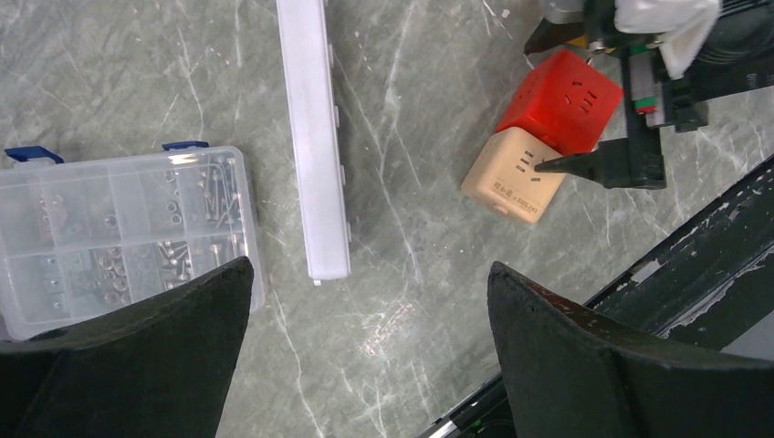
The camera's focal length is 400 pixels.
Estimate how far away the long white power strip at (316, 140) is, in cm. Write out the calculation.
Real size: about 2.9 cm
Edge pixels: (293, 143), (336, 138)
Size in the image = sqrt((336 - 293)^2 + (143 - 138)^2) = 43 px
Depth = focal length * real size / size in the image = 400 * 2.9 / 43 = 27.0 cm
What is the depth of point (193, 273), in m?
0.31
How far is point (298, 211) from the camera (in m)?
0.35
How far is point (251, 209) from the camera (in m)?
0.32
